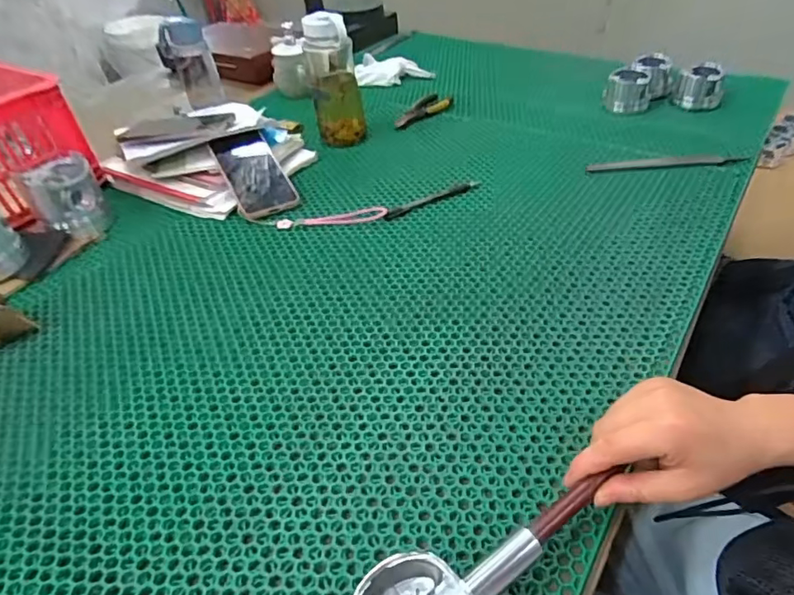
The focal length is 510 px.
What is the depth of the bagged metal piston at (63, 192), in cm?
67.5
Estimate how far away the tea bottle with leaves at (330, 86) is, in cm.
80.2
